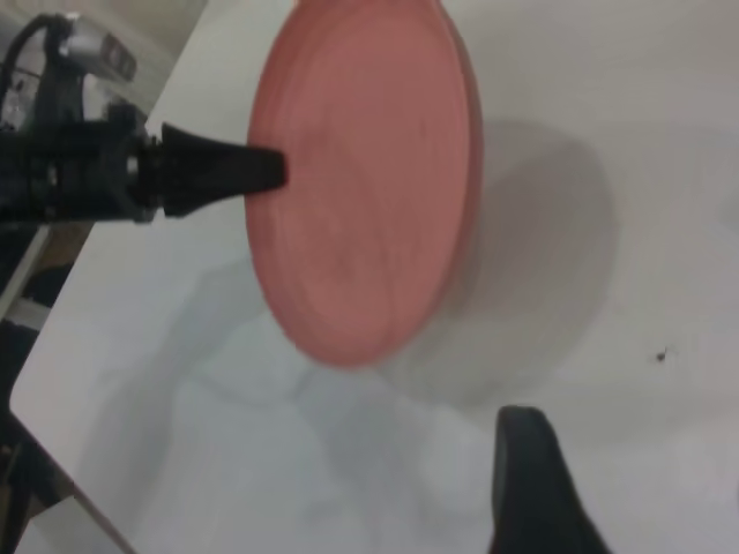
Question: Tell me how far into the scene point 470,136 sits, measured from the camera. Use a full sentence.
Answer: In camera coordinates, point 470,136 has a depth of 312 mm.

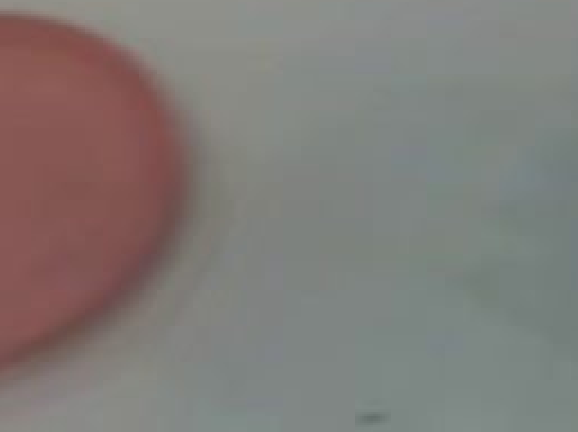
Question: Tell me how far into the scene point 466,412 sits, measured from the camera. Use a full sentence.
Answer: In camera coordinates, point 466,412 has a depth of 524 mm.

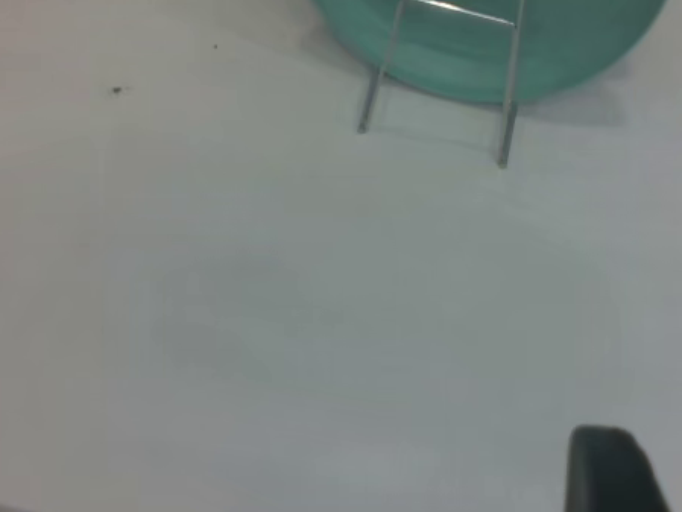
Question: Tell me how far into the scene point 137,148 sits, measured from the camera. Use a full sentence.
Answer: In camera coordinates, point 137,148 has a depth of 527 mm.

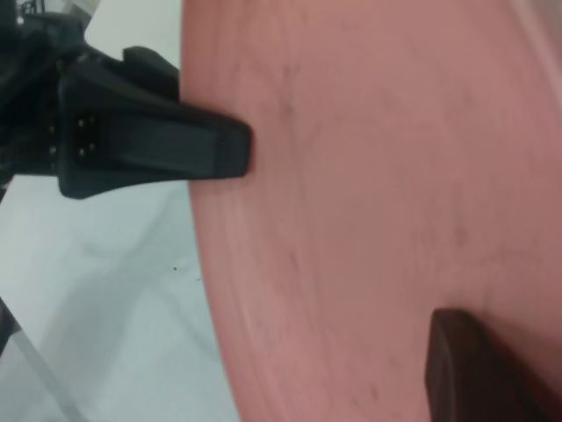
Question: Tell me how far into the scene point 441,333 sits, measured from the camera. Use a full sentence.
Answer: In camera coordinates, point 441,333 has a depth of 115 mm.

